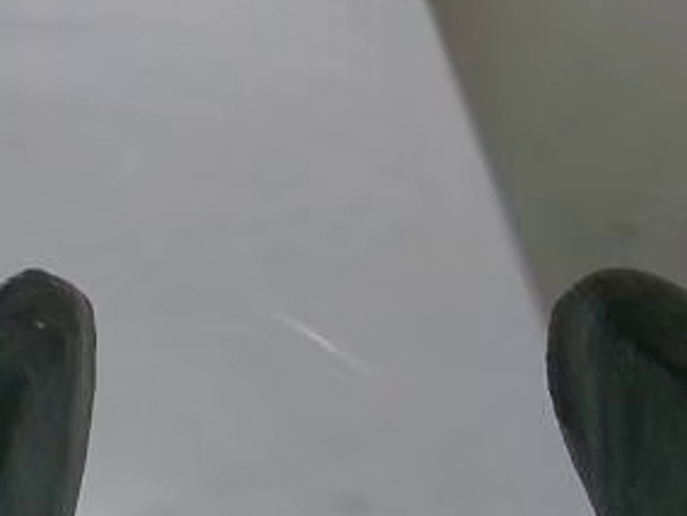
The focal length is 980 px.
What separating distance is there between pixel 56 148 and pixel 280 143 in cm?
10.2

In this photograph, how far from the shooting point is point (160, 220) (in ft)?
1.153

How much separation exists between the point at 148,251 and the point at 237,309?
44 mm

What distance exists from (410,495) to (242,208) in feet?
0.530

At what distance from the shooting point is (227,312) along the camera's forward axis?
0.305m

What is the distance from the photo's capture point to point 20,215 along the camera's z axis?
0.335 meters

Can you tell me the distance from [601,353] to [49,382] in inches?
1.97

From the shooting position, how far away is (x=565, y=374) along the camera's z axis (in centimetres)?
10.4

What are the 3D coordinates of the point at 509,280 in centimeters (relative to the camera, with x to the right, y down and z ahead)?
(6.0, 0.8, 36.5)

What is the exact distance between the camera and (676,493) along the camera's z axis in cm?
7.9

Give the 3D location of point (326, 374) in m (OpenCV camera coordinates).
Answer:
(-0.006, 0.034, 0.285)

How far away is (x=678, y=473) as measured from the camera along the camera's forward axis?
0.078 m

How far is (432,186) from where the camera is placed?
0.430 metres

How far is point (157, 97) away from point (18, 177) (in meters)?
0.117

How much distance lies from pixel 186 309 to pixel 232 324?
15mm

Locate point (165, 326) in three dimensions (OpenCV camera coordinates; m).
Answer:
(-0.054, 0.021, 0.291)

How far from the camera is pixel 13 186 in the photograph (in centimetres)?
35.2

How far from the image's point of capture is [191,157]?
0.408 metres
